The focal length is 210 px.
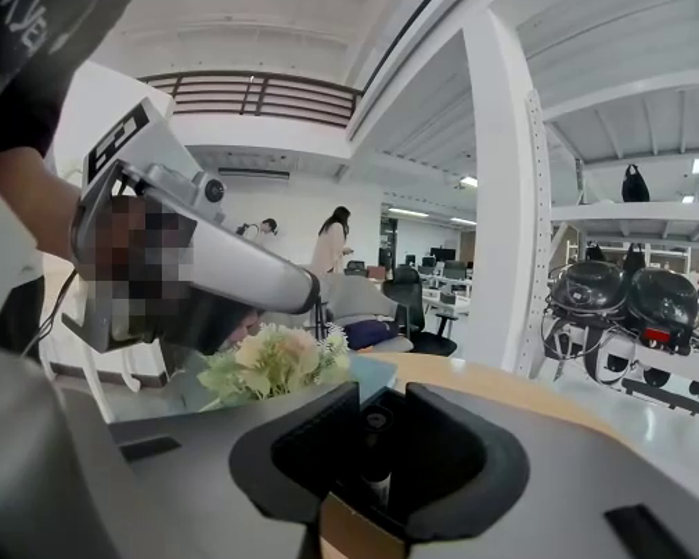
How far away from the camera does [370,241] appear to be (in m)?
4.221

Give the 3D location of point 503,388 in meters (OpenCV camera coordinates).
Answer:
(0.261, 0.189, 0.277)

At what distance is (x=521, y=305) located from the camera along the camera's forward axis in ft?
2.093

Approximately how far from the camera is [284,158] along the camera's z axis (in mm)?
3274

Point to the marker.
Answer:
(377, 451)

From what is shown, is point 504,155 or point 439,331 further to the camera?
point 439,331

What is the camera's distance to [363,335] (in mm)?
1067

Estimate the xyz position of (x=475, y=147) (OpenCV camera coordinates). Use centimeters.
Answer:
(166.0, -184.2, 228.0)

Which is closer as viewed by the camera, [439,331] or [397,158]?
[439,331]

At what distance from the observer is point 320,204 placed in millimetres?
3851

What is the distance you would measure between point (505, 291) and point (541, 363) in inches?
18.36

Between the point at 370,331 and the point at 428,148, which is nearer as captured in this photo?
the point at 370,331

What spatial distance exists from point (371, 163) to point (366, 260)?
187.6 cm

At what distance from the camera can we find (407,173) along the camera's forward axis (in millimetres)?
3169

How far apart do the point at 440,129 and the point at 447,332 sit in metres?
2.399

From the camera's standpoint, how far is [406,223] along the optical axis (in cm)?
459.7

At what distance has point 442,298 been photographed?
2054mm

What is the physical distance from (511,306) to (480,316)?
0.150 metres
